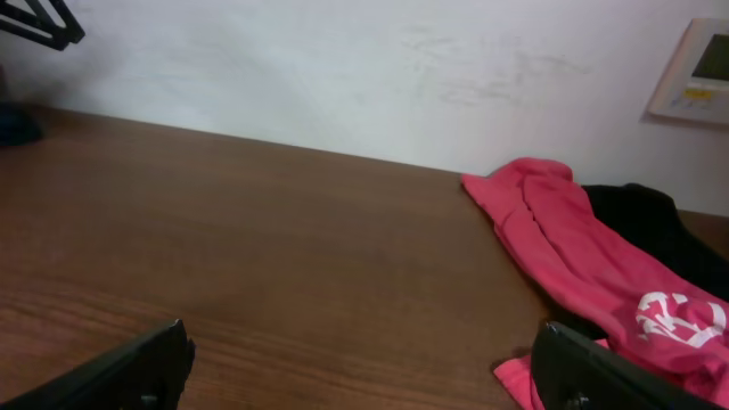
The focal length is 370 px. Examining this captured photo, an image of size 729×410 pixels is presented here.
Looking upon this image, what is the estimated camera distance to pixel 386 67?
550mm

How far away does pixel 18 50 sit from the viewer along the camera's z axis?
620 mm

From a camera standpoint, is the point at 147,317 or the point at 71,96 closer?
the point at 147,317

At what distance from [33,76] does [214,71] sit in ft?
1.115

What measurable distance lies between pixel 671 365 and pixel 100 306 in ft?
1.390

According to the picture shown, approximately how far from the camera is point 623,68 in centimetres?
50.6

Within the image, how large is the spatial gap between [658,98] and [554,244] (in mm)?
285

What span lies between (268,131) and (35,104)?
1.436 feet

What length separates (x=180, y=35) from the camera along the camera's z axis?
1.870 ft

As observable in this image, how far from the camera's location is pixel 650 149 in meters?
0.554

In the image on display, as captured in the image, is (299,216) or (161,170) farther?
(161,170)

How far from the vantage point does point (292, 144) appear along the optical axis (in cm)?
63.3

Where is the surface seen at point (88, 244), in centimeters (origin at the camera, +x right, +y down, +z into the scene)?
(-26.9, 4.0, 36.1)

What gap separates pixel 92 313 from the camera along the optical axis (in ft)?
0.956

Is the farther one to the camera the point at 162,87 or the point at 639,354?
the point at 162,87

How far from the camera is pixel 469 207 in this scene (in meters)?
0.516

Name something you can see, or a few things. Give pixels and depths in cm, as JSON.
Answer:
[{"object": "small wall panel", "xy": [695, 68], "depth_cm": 48.5}, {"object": "red shirt", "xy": [570, 251], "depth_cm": 41.8}]

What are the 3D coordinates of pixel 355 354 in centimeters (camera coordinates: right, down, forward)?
(-0.4, 11.7, 28.6)
